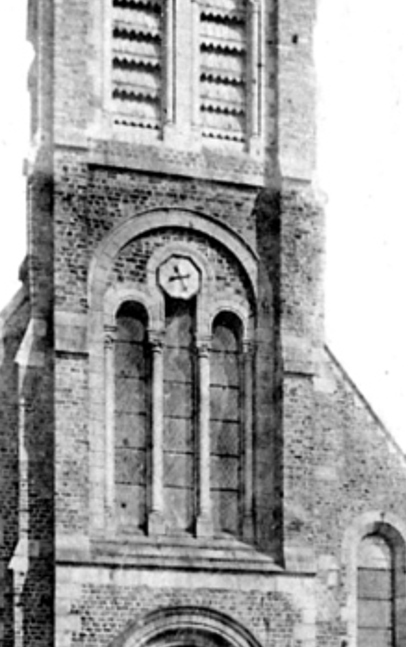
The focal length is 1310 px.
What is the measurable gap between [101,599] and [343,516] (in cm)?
423

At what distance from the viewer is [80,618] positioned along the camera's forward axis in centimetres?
1722

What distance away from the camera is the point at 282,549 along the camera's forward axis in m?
18.3

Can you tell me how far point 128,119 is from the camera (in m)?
19.4

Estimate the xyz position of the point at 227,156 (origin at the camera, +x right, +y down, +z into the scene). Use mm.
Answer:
(348, -2442, 19606)

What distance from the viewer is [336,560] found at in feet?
62.0

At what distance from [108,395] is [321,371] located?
324 centimetres

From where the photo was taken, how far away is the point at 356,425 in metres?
20.0

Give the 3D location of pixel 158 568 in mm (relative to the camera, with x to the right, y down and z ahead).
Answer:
(-603, 3343, 17654)

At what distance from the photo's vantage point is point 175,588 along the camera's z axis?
17652 millimetres

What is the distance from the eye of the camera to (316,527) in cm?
1863

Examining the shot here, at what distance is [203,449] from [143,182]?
3947 millimetres

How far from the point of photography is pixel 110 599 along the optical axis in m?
17.4

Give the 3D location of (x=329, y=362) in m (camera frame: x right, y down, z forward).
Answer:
(1.89, 0.59, 19.72)

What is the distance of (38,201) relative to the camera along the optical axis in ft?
61.8

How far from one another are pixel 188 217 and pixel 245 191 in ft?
3.35

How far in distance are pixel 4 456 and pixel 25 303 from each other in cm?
226

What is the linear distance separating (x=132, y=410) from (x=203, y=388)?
1059 millimetres
